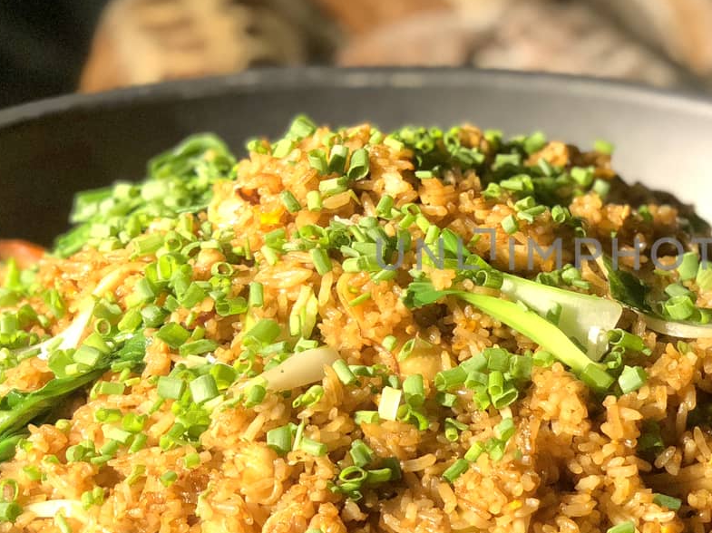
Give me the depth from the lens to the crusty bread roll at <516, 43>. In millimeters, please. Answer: 947 millimeters
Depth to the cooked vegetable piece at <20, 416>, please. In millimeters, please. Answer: 582 millimeters
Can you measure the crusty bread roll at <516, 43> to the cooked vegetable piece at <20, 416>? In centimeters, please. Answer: 41.0 centimeters
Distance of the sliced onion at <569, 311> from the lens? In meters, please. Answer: 0.579 meters
